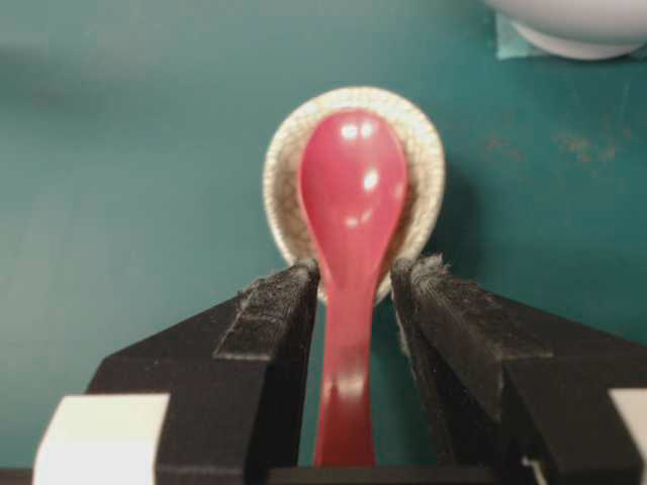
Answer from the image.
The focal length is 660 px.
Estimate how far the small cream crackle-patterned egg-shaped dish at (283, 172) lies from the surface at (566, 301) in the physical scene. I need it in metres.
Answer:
about 0.107 metres
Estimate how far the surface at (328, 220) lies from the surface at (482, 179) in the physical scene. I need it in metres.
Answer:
about 0.069 metres
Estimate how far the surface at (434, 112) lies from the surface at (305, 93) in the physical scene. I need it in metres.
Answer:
about 0.056 metres
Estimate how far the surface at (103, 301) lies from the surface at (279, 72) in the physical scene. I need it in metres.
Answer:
about 0.127 metres
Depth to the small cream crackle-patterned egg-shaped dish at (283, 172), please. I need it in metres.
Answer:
about 0.235 metres
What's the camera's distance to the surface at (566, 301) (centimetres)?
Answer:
about 22.1 centimetres
